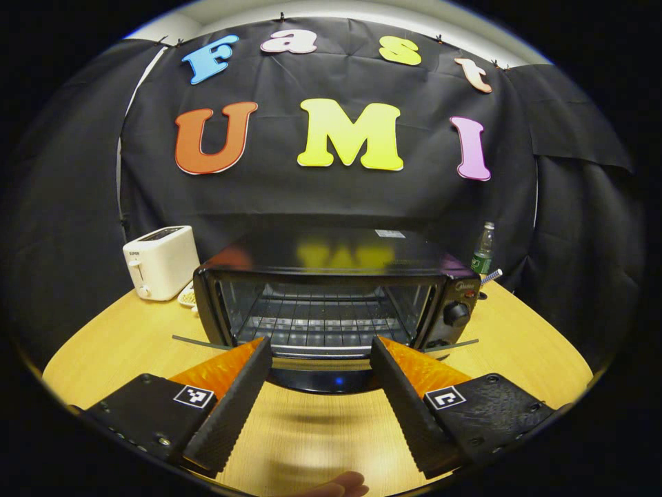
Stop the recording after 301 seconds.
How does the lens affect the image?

The wide fisheye lens curves the scene and leaves the corners dark.

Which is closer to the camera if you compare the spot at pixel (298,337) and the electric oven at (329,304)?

the spot at pixel (298,337)

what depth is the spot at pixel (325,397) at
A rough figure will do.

22 centimetres

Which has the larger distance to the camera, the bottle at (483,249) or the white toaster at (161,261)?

the bottle

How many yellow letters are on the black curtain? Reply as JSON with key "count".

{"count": 2}

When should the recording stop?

After 301 seconds

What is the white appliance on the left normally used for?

It is normally used for toasting bread.

